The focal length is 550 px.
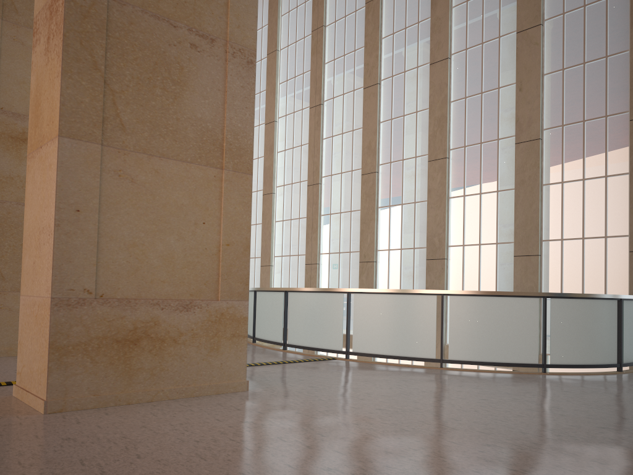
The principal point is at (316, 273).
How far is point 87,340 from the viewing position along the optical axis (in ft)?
23.6

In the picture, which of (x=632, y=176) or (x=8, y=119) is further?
(x=632, y=176)

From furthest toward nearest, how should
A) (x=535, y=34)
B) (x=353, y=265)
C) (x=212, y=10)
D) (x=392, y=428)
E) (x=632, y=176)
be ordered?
(x=353, y=265) → (x=535, y=34) → (x=632, y=176) → (x=212, y=10) → (x=392, y=428)

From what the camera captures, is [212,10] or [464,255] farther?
[464,255]

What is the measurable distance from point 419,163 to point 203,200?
42.9 ft

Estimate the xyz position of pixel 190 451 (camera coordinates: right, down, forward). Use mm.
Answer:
(-1244, 1757, 5407)

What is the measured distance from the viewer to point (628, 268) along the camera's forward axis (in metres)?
14.6

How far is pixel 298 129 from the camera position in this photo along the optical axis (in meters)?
25.3

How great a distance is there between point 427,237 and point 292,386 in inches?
445

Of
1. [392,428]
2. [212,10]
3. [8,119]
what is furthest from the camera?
[8,119]

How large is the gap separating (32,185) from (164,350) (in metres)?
3.00

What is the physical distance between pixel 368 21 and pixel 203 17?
1540 cm

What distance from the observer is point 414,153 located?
66.1 ft

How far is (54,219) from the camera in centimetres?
696

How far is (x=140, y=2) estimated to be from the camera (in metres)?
7.79

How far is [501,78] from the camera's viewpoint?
17632 millimetres

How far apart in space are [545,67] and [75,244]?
1496 centimetres

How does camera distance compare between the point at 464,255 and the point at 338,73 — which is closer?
the point at 464,255

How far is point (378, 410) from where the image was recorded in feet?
24.9

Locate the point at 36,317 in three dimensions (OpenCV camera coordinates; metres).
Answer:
(-3.77, 0.59, 7.35)

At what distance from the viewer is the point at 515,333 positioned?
39.3 ft

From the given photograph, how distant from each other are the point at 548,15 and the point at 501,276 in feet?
26.2

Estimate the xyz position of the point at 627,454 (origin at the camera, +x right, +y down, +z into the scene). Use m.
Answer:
(3.23, 1.89, 5.69)
